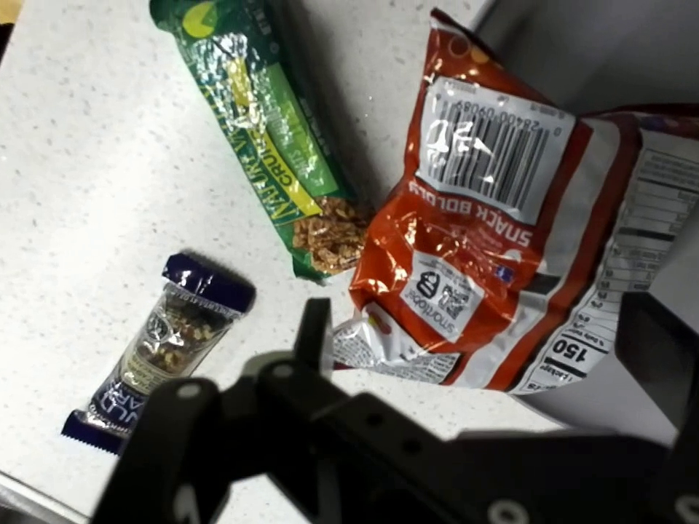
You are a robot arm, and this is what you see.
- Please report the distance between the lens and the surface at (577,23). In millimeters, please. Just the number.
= 187
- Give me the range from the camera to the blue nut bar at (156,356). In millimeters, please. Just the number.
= 294
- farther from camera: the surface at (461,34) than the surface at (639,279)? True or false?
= false
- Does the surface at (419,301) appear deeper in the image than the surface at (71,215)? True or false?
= false
